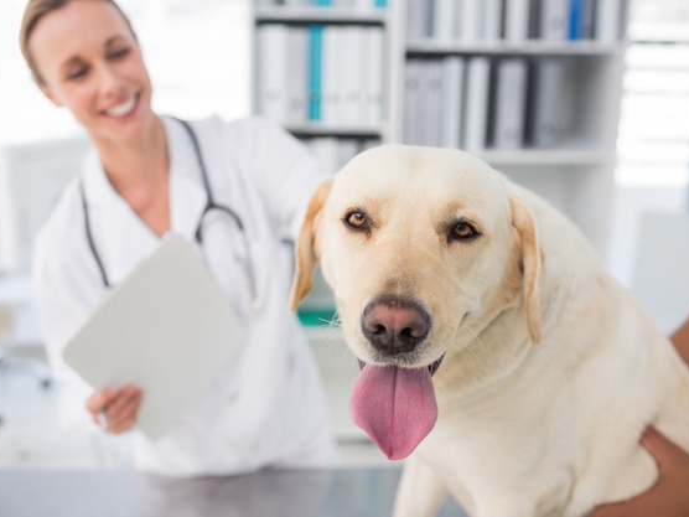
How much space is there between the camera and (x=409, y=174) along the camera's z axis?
647mm

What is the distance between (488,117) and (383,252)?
1950 mm

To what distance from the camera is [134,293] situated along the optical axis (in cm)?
99

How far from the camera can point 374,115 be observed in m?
2.38

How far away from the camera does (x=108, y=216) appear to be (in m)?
1.20

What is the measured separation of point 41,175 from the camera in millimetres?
2072

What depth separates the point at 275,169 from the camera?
1.28m

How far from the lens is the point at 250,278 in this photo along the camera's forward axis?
50.3 inches

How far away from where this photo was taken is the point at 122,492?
3.48 ft

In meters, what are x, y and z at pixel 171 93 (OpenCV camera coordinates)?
(-0.85, -0.81, 3.21)

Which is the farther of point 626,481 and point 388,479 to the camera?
point 388,479

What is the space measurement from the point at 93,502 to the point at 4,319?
6.62 ft

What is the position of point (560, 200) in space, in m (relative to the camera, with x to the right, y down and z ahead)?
(0.93, -0.25, 2.79)

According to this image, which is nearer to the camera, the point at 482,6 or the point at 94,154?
the point at 94,154

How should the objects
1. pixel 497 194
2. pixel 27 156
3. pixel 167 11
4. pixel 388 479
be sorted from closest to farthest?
pixel 497 194, pixel 388 479, pixel 27 156, pixel 167 11

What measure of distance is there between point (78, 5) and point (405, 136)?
5.21ft

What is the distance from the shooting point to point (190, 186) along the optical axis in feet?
4.01

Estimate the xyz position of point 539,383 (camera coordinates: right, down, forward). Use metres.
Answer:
(0.22, 0.14, 0.72)

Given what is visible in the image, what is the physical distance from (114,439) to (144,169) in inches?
67.6

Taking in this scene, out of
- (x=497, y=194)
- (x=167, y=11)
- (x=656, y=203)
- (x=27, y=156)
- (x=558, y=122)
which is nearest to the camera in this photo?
(x=497, y=194)

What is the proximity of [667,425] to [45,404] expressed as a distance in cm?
292

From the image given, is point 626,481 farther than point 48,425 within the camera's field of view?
No

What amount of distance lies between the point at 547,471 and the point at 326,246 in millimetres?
351
